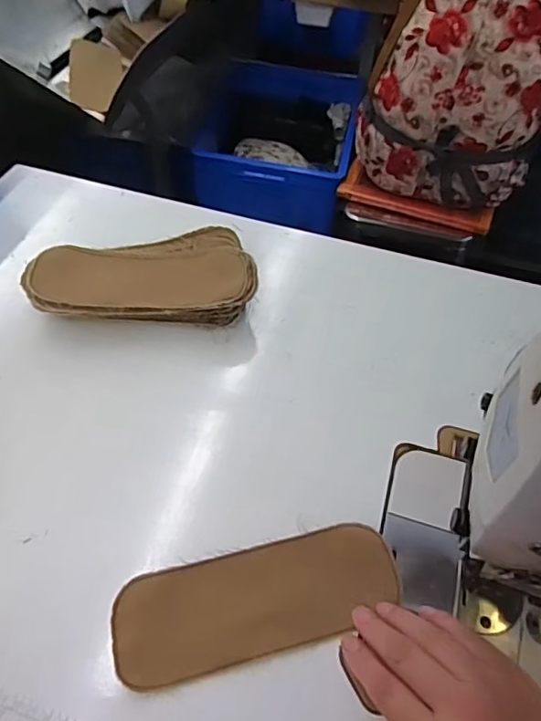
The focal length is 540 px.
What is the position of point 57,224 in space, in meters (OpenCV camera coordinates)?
(-0.238, -0.151, 0.596)

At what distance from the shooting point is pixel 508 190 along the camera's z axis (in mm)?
1083

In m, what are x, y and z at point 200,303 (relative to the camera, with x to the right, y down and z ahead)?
(-0.062, -0.051, 0.474)

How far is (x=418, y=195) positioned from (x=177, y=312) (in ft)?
2.573

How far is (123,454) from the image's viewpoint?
480mm

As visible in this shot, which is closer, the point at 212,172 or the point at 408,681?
the point at 408,681

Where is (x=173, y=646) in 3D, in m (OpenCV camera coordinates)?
(-0.062, 0.184, 0.343)

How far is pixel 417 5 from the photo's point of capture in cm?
91.2

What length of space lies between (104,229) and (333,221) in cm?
68.5

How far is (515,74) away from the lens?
0.893m

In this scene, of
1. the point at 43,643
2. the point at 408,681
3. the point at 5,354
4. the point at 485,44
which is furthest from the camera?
the point at 485,44

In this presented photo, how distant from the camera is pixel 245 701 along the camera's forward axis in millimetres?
331

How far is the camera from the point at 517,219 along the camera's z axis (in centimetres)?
145.8

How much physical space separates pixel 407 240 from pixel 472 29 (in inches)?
15.42

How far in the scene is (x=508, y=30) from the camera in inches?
34.21

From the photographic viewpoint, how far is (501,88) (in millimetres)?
908

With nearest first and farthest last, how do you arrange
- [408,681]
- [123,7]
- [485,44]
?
[408,681] → [485,44] → [123,7]

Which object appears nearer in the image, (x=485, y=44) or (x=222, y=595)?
(x=222, y=595)

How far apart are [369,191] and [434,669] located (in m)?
1.003

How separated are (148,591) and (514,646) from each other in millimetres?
243

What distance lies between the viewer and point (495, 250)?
1527mm

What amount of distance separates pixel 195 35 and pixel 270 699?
181.9 cm

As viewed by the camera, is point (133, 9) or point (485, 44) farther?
point (133, 9)
